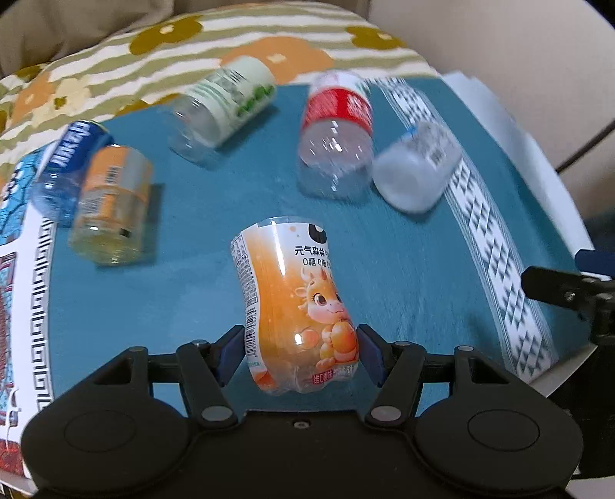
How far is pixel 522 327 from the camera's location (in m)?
0.208

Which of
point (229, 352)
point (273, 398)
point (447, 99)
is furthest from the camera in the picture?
point (447, 99)

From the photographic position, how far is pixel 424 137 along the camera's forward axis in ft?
0.652

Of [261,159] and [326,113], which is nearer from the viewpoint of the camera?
[326,113]

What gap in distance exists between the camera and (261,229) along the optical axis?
0.457 ft

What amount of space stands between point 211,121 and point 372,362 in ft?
0.692

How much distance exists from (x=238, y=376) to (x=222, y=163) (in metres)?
0.180

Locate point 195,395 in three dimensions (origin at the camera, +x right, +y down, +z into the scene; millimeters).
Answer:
(-29, 35, 67)

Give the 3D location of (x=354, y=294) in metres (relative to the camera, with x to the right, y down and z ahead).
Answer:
(0.038, 0.021, 0.208)

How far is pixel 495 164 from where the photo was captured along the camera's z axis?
0.923ft

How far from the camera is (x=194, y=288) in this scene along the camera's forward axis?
0.651ft

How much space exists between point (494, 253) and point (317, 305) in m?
0.211

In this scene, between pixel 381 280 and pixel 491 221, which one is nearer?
pixel 381 280

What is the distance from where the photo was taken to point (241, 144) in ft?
0.822

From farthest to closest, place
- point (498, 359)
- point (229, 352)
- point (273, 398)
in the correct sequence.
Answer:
point (498, 359) > point (273, 398) > point (229, 352)

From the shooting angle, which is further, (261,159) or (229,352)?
(261,159)

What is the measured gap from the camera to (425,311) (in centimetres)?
20.7

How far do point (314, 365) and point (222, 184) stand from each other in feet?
0.576

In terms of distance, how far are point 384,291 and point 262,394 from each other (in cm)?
11.6

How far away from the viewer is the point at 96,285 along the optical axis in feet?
0.621

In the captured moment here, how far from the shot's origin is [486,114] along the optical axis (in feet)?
0.987

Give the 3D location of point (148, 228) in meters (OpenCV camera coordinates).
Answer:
(-0.127, -0.031, 0.212)

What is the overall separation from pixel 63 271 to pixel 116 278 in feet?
0.211
